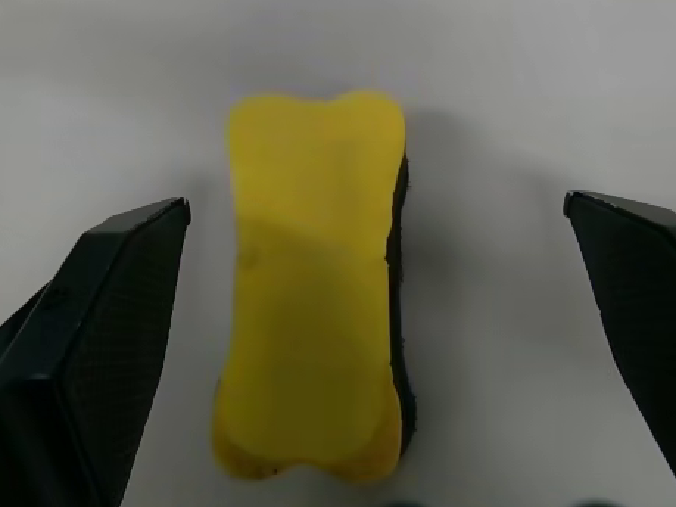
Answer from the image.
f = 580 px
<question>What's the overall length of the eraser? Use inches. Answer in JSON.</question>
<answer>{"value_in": 2.5}</answer>
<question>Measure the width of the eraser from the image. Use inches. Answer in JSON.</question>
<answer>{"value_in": 1.1}</answer>
